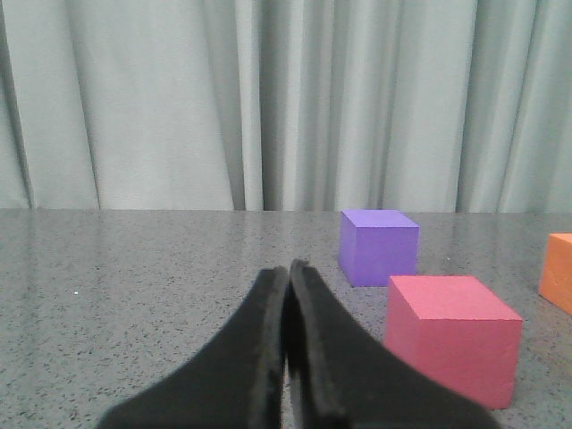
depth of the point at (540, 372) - 11.7 inches.
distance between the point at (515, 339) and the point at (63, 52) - 24.4 inches.
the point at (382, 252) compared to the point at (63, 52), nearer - The point at (382, 252).
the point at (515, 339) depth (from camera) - 9.8 inches.
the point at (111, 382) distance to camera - 10.7 inches.
